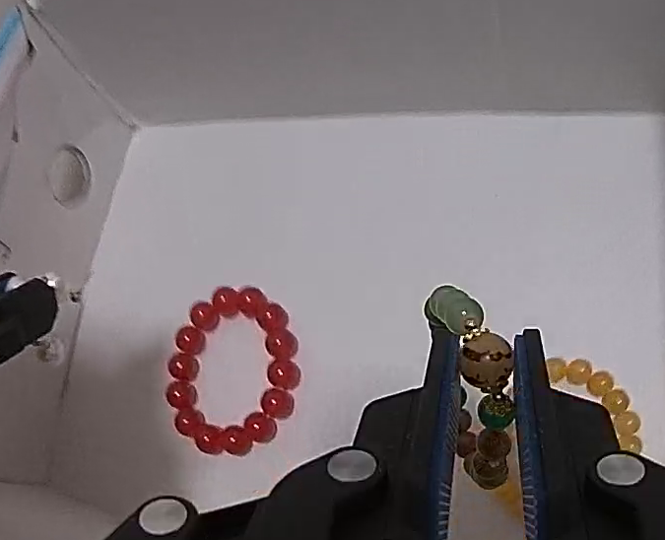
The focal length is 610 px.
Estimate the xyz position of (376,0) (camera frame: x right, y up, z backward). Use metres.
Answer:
(0.015, 0.111, -0.235)

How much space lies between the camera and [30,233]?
296mm

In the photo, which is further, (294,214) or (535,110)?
(294,214)

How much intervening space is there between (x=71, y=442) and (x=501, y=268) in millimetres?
247

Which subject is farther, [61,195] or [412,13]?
[61,195]

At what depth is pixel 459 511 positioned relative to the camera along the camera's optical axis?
229mm

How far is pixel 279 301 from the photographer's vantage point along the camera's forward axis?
0.952 feet

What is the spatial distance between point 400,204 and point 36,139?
0.652ft

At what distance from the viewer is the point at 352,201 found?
297mm

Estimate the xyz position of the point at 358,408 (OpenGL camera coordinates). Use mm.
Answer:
(9, -60, -259)

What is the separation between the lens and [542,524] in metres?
0.07

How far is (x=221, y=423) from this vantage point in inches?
10.89

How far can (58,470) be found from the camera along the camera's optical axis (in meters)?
0.30

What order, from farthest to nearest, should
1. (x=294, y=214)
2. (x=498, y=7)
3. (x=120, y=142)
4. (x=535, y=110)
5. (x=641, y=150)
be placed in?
1. (x=120, y=142)
2. (x=294, y=214)
3. (x=535, y=110)
4. (x=641, y=150)
5. (x=498, y=7)

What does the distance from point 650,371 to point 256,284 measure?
18.5 centimetres

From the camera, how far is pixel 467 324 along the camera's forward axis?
133 millimetres

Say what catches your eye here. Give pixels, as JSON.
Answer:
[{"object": "red glossy bead bracelet", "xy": [232, 369]}]

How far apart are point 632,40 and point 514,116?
7.7 centimetres
